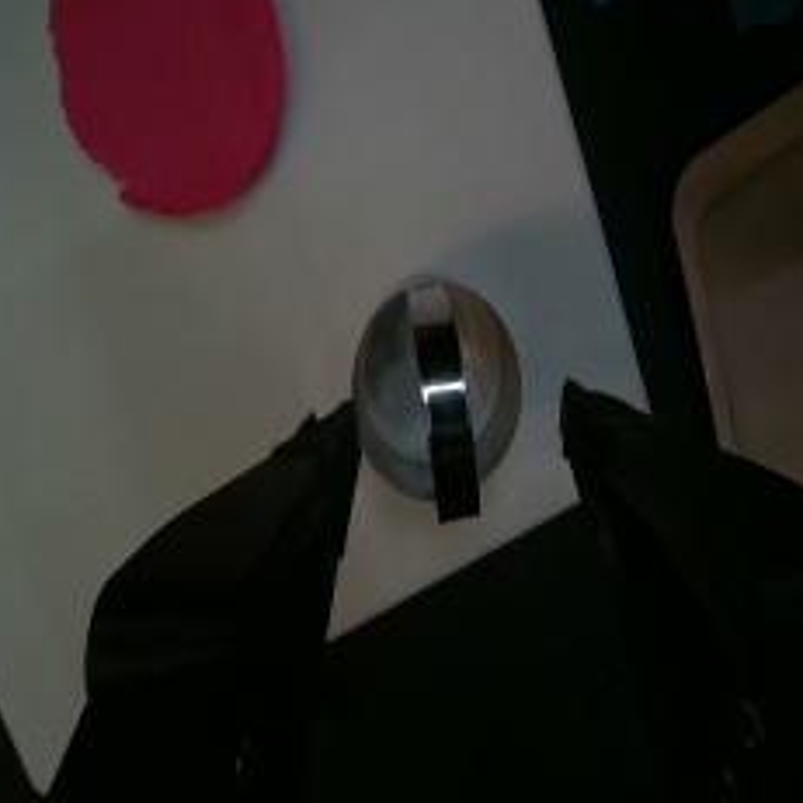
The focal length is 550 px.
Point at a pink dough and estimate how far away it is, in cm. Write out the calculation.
Pixel: (168, 33)
Endpoints: (60, 64), (283, 64)
Apparent size = 283 - 60 = 223 px
Real size ~ 7.8 cm
Depth = focal length * real size / apparent size = 550 * 7.8 / 223 = 19.2 cm
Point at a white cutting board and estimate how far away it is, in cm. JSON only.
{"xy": [137, 366], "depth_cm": 20.4}
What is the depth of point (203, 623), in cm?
7.1
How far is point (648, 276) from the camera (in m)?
0.22
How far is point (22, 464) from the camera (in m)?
0.20
